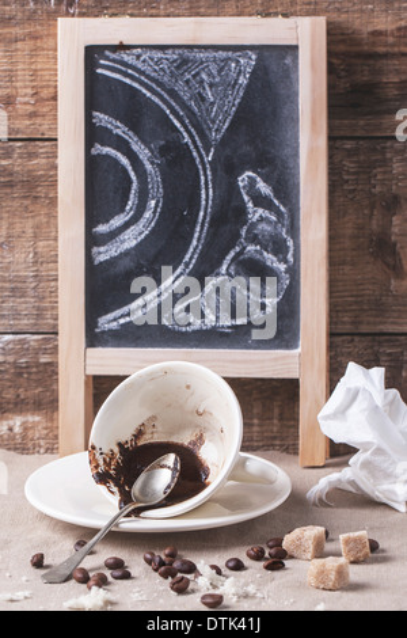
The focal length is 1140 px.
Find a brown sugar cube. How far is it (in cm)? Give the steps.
Location: (305, 542)
Endpoints: (282, 546), (324, 538)
Apparent size = √((324 − 282)² + (546 − 538)²) = 43 px
Actual size ≈ 2.3 cm
Depth = focal length × actual size / apparent size = 1140 × 2.3 / 43 = 61.0 cm
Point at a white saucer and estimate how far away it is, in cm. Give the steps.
Location: (95, 509)
Endpoints: (27, 496), (285, 498)
Apparent size = √((285 − 27)² + (498 − 496)²) = 258 px
Actual size ≈ 14.9 cm
Depth = focal length × actual size / apparent size = 1140 × 14.9 / 258 = 65.8 cm
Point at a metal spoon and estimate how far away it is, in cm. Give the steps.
Location: (140, 497)
Endpoints: (44, 581), (178, 459)
Apparent size = √((178 − 44)² + (581 − 459)²) = 181 px
Actual size ≈ 10.4 cm
Depth = focal length × actual size / apparent size = 1140 × 10.4 / 181 = 65.5 cm
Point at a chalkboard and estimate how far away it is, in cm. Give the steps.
Location: (193, 208)
Endpoints: (189, 21), (303, 464)
Apparent size = √((303 − 189)² + (464 − 21)²) = 457 px
Actual size ≈ 30.6 cm
Depth = focal length × actual size / apparent size = 1140 × 30.6 / 457 = 76.3 cm
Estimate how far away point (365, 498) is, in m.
0.71
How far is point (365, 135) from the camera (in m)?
0.78
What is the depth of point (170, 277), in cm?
76.8
